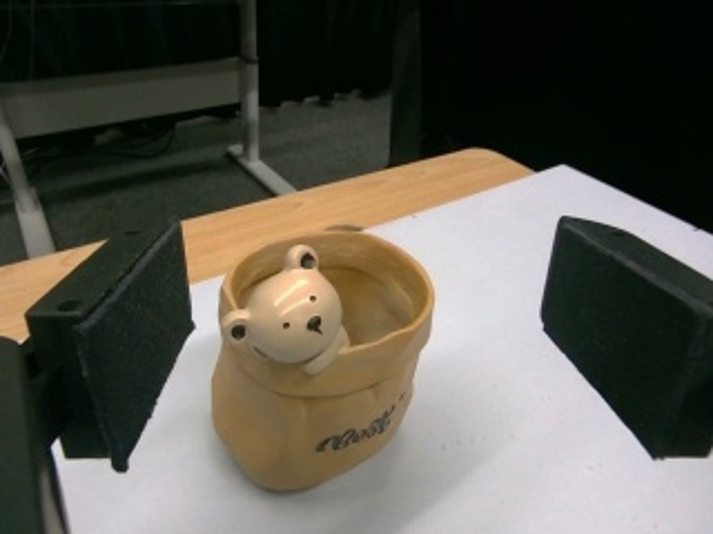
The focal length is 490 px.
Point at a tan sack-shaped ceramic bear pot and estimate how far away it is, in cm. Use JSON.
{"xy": [326, 297], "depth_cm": 13.8}
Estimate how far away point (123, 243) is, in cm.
9.3
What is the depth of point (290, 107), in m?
2.310
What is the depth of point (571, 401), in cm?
24.1
